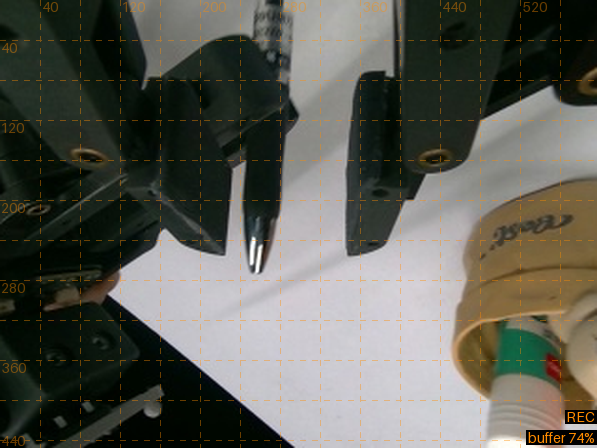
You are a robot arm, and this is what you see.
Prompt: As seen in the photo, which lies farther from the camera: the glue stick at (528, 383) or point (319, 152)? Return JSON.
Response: {"answer": "point (319, 152)"}

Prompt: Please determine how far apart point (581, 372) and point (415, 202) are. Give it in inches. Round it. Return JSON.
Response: {"answer_in": 5}

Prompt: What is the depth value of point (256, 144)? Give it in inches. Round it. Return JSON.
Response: {"answer_in": 4}

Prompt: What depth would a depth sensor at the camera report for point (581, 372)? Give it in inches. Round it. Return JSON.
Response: {"answer_in": 5}

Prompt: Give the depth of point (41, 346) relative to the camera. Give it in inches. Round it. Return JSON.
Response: {"answer_in": 5}

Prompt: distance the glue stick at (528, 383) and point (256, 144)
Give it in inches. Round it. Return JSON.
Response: {"answer_in": 5}

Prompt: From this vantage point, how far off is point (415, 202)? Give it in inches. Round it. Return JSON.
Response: {"answer_in": 9}

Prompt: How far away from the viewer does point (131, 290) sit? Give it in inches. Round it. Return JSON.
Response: {"answer_in": 17}

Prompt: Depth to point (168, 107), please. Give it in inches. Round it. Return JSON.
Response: {"answer_in": 3}

